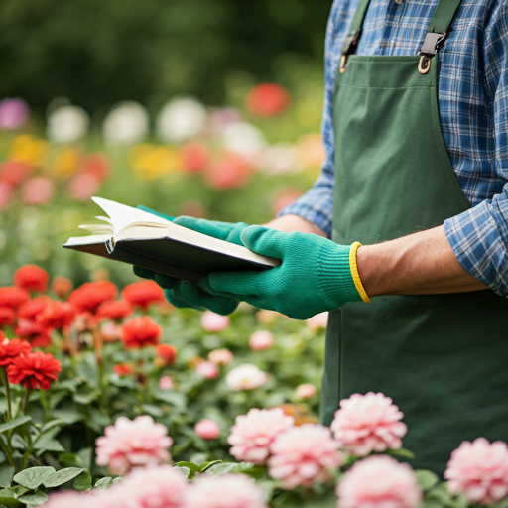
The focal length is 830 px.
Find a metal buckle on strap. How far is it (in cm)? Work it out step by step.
Pixel: (430, 50)
Edges: (420, 72), (438, 34)
Span in the image = sqrt((438 - 420)^2 + (72 - 34)^2) = 42 px
Physical span: about 5.1 cm
Depth = focal length * physical span / span in the image = 830 * 5.1 / 42 = 100.8 cm
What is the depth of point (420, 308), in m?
1.029
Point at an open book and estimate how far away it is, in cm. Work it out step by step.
Pixel: (163, 245)
Edges: (81, 227), (276, 265)
Span in the image = sqrt((276 - 81)^2 + (265 - 227)^2) = 199 px
Physical span: about 23.5 cm
Depth = focal length * physical span / span in the image = 830 * 23.5 / 199 = 98.0 cm
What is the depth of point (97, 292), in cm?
126.9
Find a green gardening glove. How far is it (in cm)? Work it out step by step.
Pixel: (295, 276)
Edges: (201, 280), (358, 278)
Span in the image = sqrt((358 - 201)^2 + (280 - 278)^2) = 157 px
Physical span: about 18.5 cm
Depth = focal length * physical span / span in the image = 830 * 18.5 / 157 = 97.8 cm
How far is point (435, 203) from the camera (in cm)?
99.9
